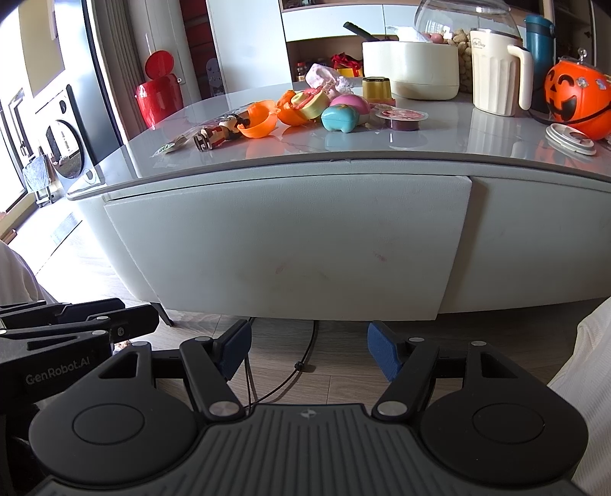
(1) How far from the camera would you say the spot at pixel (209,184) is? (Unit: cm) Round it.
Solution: 28 cm.
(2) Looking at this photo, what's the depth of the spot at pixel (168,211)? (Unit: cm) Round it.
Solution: 30 cm.
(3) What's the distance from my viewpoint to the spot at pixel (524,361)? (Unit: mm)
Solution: 416 mm.
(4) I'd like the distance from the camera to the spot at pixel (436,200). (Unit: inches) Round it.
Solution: 10 in.
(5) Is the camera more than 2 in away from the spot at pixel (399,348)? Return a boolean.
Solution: True
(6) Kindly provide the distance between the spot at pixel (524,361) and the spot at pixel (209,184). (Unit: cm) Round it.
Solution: 61 cm.
